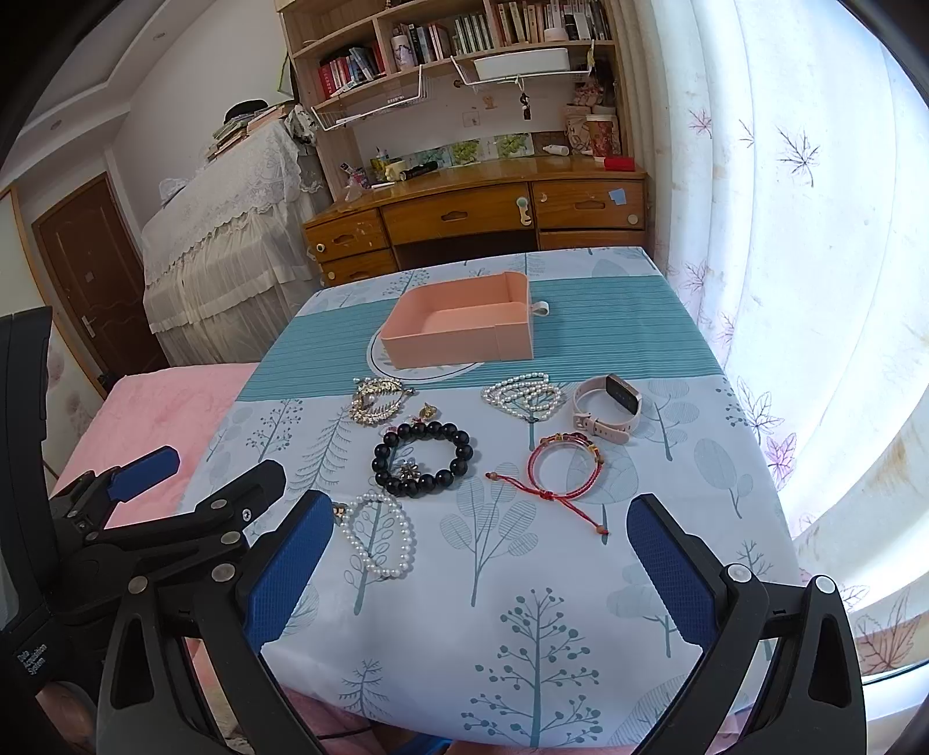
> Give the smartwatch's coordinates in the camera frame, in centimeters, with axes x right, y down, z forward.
(12.8, -0.9, 31.5)
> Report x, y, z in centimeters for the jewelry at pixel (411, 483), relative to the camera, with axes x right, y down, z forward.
(-5.8, 7.2, 29.3)
